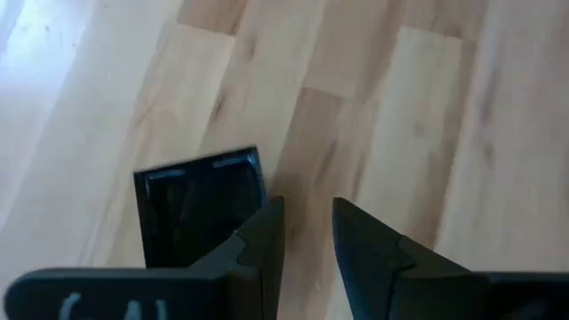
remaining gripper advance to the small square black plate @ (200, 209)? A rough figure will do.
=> 0.03m
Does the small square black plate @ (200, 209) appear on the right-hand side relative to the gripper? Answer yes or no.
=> no
